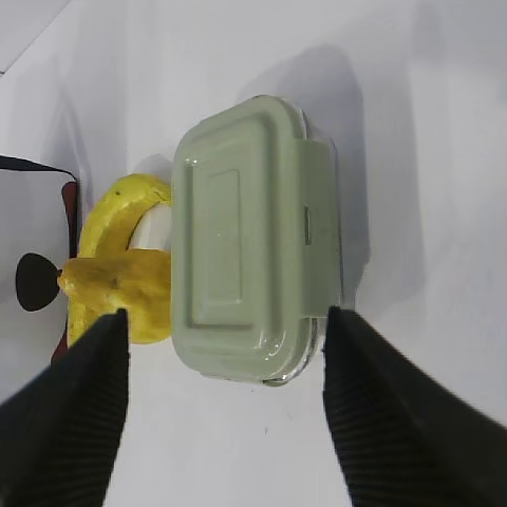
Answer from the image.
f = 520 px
**Should the operator aim the camera further right or left to frame the pear in the middle?**
left

**In the camera's view, which direction should the gripper travel to get farther from the pear, right or left?**
right

